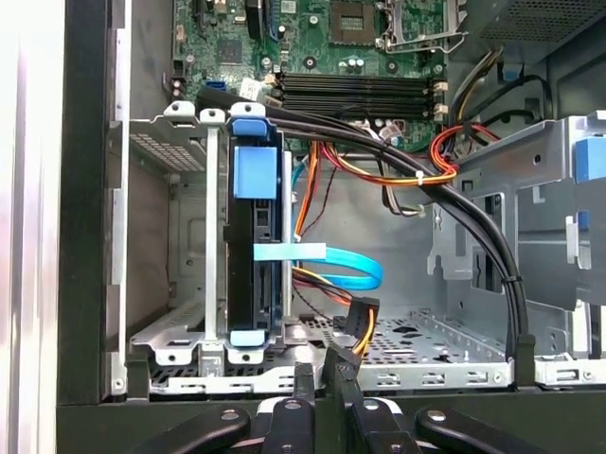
Prompt: I need the depth offset of pixel (532, 286) relative to pixel (279, 403), please.
Response: 110 mm

Prompt: Pixel (221, 180) from pixel (532, 286), distance?
Response: 195 mm

Prompt: If I'm looking through this camera, how far away is pixel (309, 357)?
Response: 205 mm

Prompt: How far is pixel (101, 402) from me, looking through this camera?
Response: 166 mm

Prompt: Compute the depth of pixel (221, 180) in camera coordinates.
Response: 196 mm

Prompt: From where the camera is, is pixel (40, 327) the more distant one compared to pixel (224, 192)?
Response: yes

